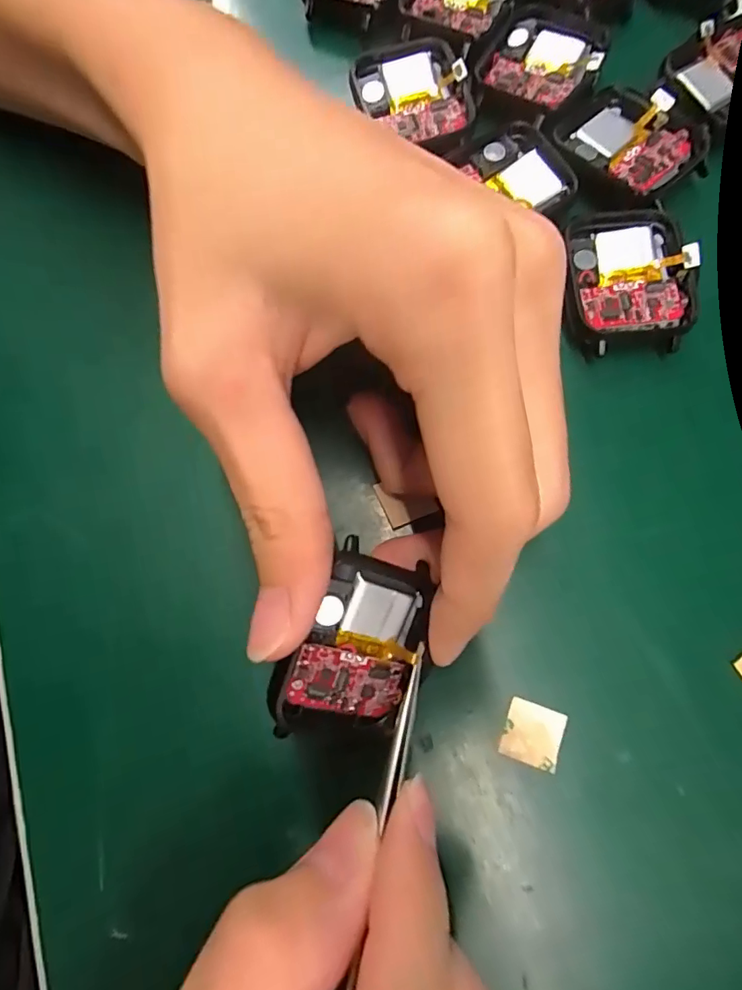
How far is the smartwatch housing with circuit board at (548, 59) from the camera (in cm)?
17.0
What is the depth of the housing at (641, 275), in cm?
15.3
